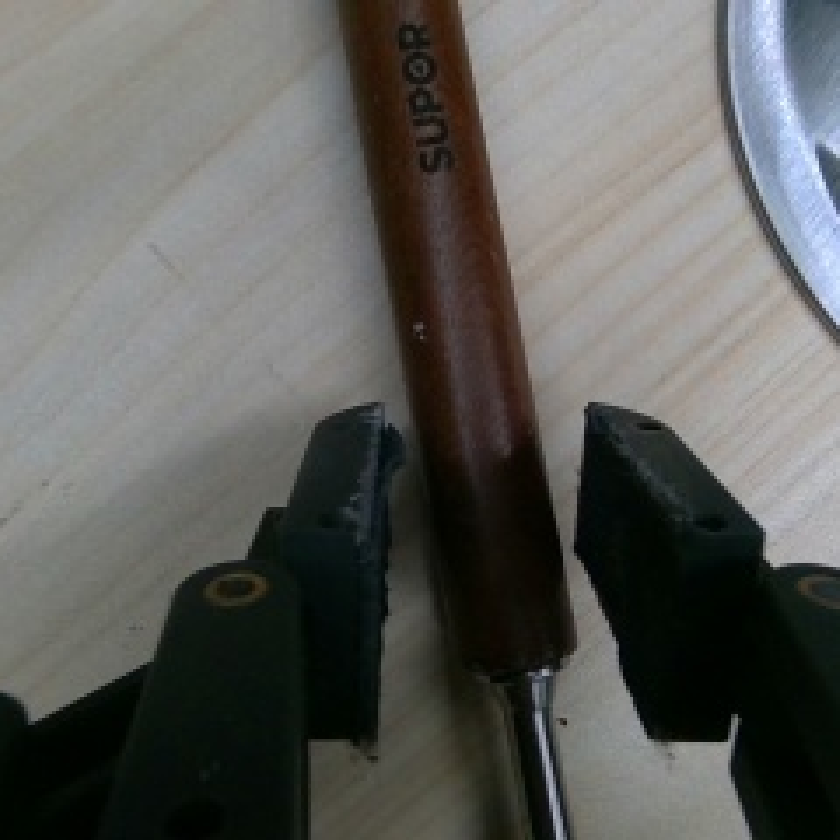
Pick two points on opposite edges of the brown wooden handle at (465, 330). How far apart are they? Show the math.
Real size ≈ 1.7 cm
Endpoints: (399, 343), (516, 322)
Apparent size = √((516 - 399)² + (343 - 322)²) = 119 px
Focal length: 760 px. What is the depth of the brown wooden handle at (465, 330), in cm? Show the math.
Distance = focal length · real size / apparent size = 760 · 1.7 / 119 = 10.9 cm
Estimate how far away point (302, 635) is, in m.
0.065
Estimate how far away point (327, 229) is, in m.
0.119
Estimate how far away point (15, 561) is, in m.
0.114
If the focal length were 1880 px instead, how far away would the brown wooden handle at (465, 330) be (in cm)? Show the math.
Distance = focal length · real size / apparent size = 1880 · 1.7 / 119 = 26.9 cm
